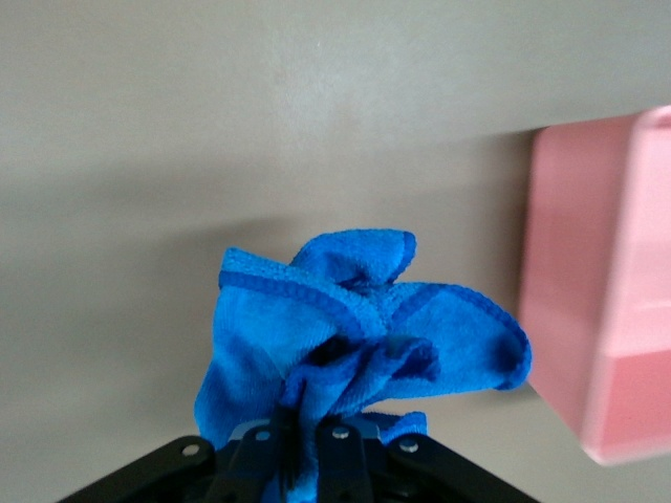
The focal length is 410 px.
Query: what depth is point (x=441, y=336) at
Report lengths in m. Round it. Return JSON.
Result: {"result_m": 0.15}
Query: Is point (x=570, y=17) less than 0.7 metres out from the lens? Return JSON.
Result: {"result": true}
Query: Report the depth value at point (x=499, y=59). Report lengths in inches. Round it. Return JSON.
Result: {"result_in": 11}
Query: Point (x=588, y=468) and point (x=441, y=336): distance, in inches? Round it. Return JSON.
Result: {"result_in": 16}
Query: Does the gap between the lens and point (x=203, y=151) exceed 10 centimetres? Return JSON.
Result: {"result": true}
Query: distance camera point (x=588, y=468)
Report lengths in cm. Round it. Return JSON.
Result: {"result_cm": 43}
